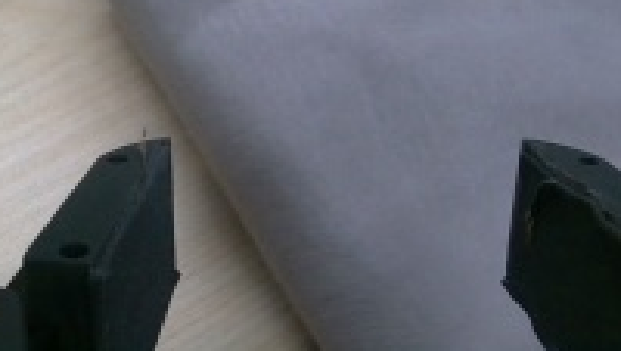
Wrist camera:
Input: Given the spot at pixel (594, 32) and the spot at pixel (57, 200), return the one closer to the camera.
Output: spot at pixel (57, 200)
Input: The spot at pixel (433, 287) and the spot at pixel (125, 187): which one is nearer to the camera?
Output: spot at pixel (125, 187)
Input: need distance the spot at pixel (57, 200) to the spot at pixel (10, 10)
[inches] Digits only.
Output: 2.2
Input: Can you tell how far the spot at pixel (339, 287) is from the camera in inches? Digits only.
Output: 5.1
